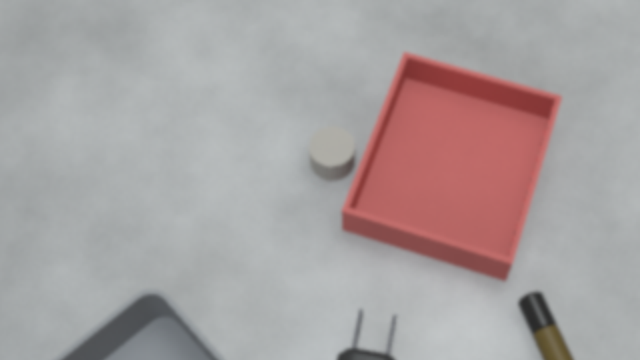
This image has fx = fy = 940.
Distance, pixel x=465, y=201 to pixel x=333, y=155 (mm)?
57
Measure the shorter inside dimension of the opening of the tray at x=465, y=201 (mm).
64
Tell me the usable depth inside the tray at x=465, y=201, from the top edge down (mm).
16
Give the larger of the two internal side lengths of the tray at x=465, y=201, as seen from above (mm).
74
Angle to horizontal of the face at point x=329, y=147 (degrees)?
0
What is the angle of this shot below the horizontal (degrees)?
62
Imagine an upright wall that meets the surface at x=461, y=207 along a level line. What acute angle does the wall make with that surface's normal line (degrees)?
0
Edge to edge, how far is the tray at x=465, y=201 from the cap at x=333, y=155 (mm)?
5
